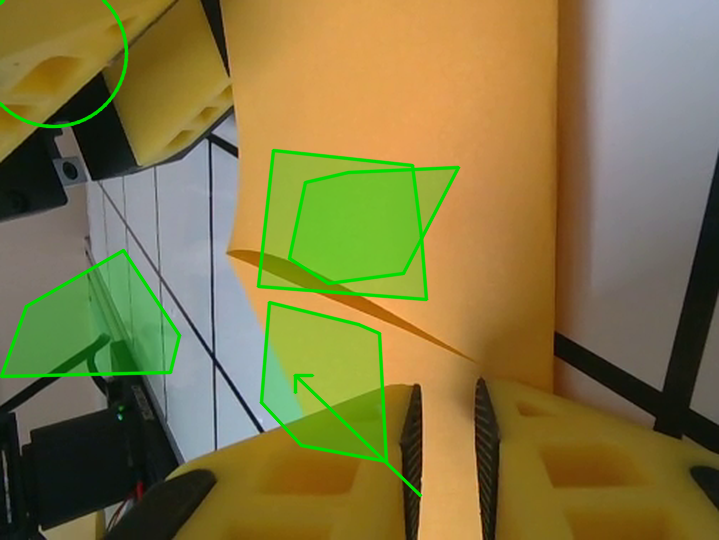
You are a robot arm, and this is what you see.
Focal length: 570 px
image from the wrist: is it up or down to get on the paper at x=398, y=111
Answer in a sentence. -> For the fingers to point right at the paper at x=398, y=111, the wrist-cam view says move up.
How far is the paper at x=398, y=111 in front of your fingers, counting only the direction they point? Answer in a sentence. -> To be level with the paper at x=398, y=111, the gripper must still advance 1.1 inches.
